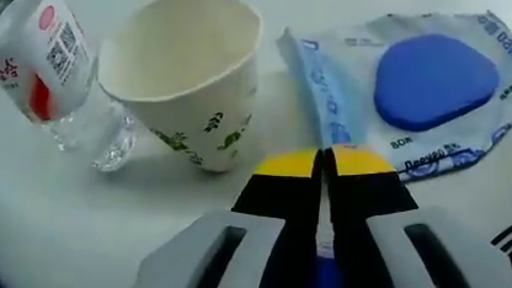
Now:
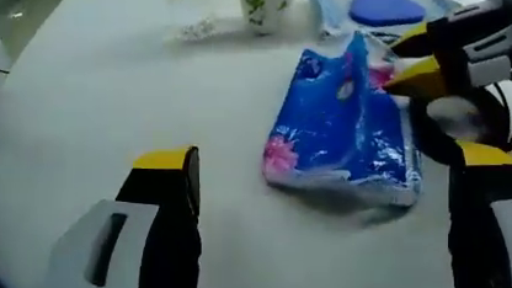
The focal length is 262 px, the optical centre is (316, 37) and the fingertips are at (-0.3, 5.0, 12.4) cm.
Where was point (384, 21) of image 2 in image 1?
[438, 119]
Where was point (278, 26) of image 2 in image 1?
[233, 160]
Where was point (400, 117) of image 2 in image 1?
out of view
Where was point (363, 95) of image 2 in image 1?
out of view
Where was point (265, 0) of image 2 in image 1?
[186, 143]
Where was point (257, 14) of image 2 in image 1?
[185, 154]
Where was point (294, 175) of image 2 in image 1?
out of view
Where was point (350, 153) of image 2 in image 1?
out of view
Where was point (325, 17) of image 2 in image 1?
[325, 125]
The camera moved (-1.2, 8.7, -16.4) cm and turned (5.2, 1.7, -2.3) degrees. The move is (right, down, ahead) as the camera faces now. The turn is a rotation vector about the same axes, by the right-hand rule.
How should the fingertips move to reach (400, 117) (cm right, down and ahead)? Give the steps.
Same point in image 1: out of view, so can't triangulate
Depth by eye ≈ 19.3 cm
Right of the camera ≈ 6.7 cm
Down from the camera ≈ 6.3 cm
Offset = (right, down, depth) - fingertips = (6.7, 6.3, 19.3) - (-0.3, 5.0, 12.4) = (7.0, 1.3, 6.9) cm
If I closed now, would that point be between the fingertips? no
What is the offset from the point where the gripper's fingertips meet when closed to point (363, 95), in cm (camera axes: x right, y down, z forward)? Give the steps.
Same point in image 1: out of view, so can't triangulate
Depth by eye ≈ 18.3 cm
Right of the camera = (x - centre x) * depth / focal length = (363 - 316) * 18.3 / 262 = 3.3 cm
Down from the camera = (y - centre y) * depth / focal length = (95 - 37) * 18.3 / 262 = 4.1 cm
Offset = (right, down, depth) - fingertips = (3.3, 4.1, 18.3) - (-0.3, 5.0, 12.4) = (3.6, -0.9, 5.9) cm
If I closed now, would that point be between the fingertips? no
